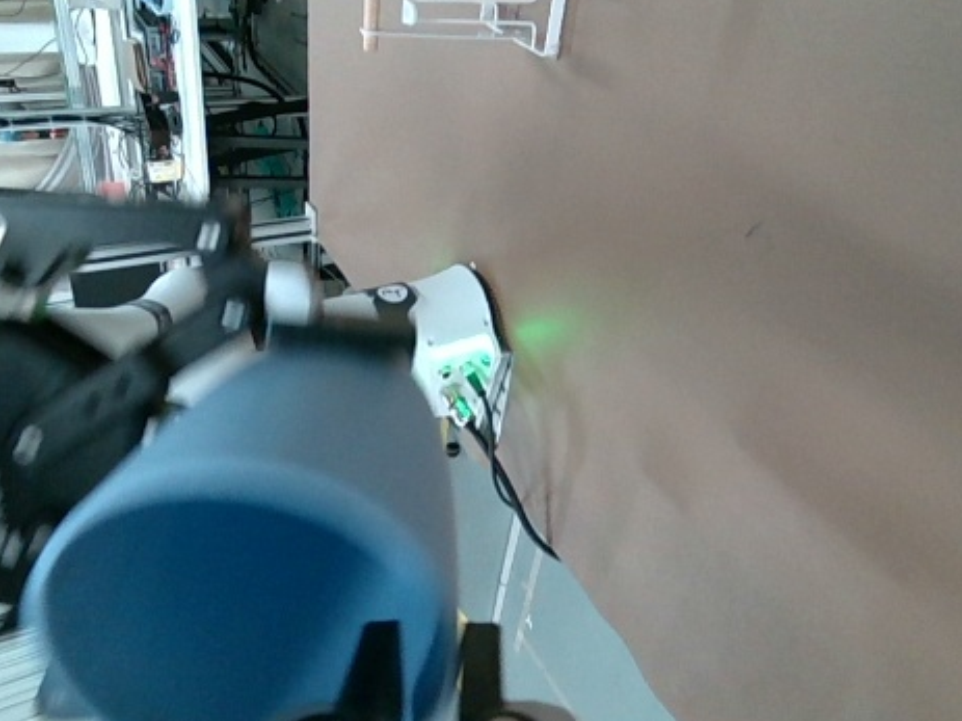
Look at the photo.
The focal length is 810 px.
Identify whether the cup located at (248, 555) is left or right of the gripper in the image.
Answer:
Left, I think.
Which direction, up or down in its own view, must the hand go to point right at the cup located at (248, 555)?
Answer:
Shift up.
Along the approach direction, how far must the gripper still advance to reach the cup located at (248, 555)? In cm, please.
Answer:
About 3.3 cm along the axis.
